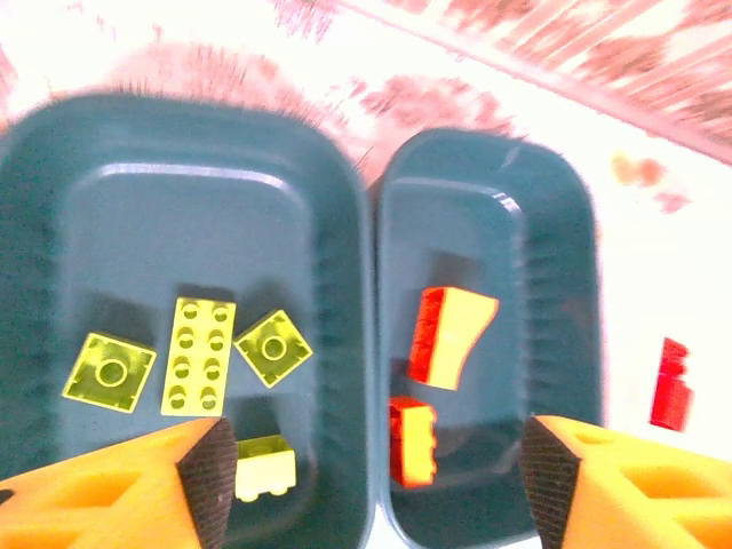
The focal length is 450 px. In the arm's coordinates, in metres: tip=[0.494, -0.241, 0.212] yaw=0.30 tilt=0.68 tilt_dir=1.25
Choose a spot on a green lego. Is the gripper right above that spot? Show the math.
Green lego: at (272, 345)
Going straight down, the gripper lands at: (245, 362)
Gap right in the image ≈ 0.015 m
Gap up in the image ≈ 0.009 m
Image right, in the arm's axes = (cos(yaw), sin(yaw)) = (cos(0.30), sin(0.30)) = (0.955, 0.296)
Image up, in the arm's axes = (-sin(yaw), cos(yaw)) = (-0.296, 0.955)
Move = gap right × image right + gap up × image up = 0.015 × (0.955, 0.296) + 0.009 × (-0.296, 0.955) = (0.012, 0.013) m
New position = tip + move = (0.494, -0.241) + (0.012, 0.013) = (0.506, -0.228) m
Distance to move = √(0.012² + 0.013²) = 0.018 m
Lined up (within 0.02 m)? 0.018 < 0.02, so yes
